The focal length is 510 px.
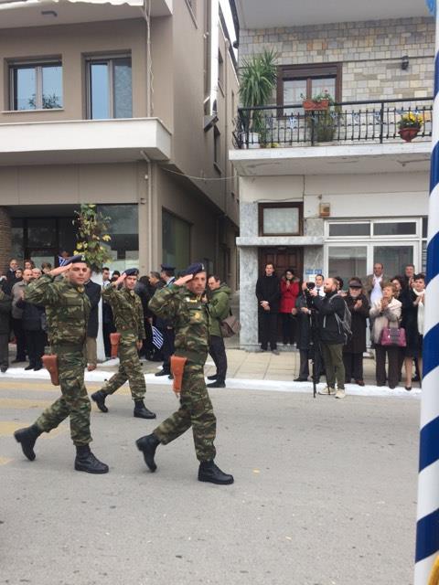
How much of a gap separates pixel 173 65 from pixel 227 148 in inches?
414

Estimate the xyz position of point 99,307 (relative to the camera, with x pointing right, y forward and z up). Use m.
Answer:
(-2.46, 10.42, -0.31)

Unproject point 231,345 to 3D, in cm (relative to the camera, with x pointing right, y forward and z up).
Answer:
(31, 1275, -131)

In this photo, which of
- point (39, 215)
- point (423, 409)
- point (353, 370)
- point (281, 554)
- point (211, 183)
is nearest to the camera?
point (423, 409)

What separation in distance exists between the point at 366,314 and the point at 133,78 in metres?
8.73

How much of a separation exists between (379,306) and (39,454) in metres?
5.54

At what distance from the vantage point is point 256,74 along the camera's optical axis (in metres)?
11.6

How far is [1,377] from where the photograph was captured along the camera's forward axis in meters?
9.21

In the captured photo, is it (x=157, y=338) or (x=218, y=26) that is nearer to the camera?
(x=157, y=338)

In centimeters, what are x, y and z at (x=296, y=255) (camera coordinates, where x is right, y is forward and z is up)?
(183, 1208, 88)

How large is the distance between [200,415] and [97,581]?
1.60 metres

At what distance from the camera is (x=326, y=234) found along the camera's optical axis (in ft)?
39.1

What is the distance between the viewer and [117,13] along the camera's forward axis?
40.2 feet

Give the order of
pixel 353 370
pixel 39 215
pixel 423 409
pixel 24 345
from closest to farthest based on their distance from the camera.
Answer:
pixel 423 409 < pixel 353 370 < pixel 24 345 < pixel 39 215

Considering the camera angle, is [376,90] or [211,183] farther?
[211,183]

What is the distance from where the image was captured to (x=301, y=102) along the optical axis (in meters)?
12.2

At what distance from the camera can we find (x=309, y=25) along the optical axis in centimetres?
1212

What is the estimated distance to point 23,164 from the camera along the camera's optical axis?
1336 cm

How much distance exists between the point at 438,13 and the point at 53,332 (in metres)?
4.07

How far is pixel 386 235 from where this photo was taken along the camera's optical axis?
11.6 metres

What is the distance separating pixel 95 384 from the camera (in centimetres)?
877

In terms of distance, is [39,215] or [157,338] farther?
[39,215]

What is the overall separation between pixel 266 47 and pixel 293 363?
25.0 ft
